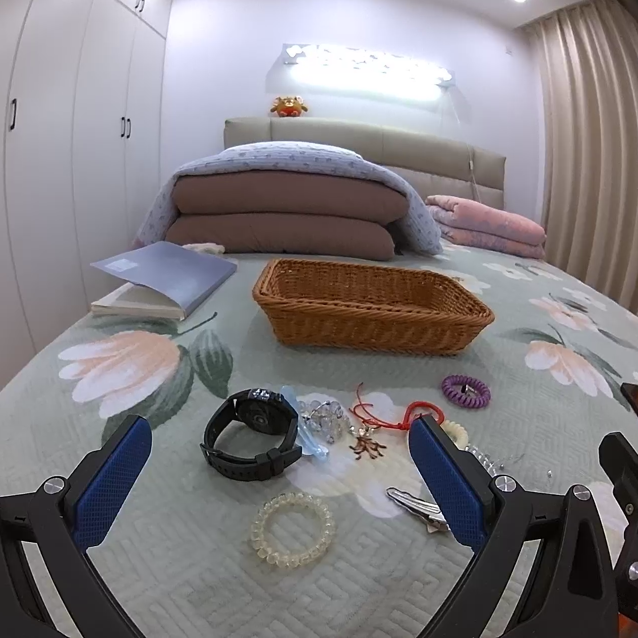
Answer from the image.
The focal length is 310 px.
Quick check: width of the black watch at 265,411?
6.6 cm
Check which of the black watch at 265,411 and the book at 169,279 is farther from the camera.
The book
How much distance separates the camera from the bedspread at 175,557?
13.9 cm
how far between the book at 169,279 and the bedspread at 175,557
40.6 cm
